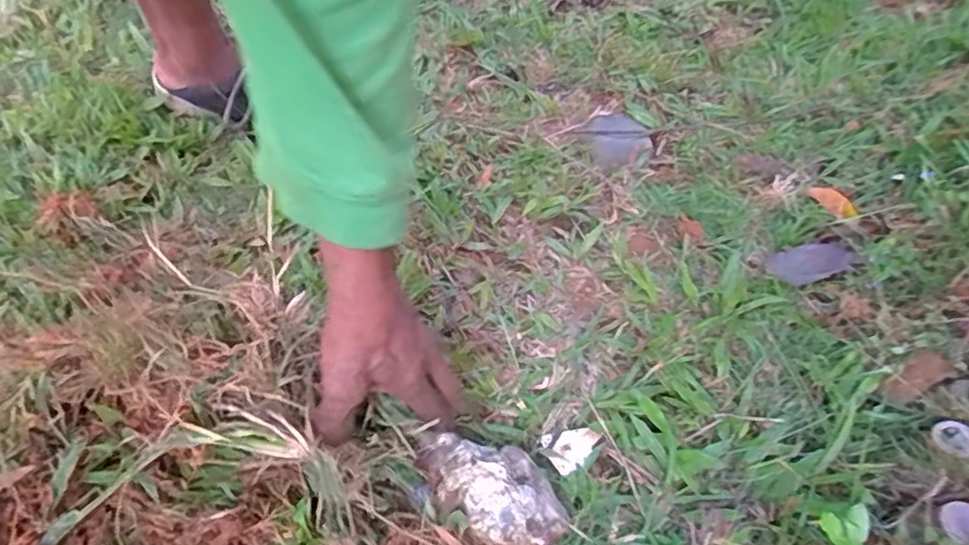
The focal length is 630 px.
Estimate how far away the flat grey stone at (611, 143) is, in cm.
68.4
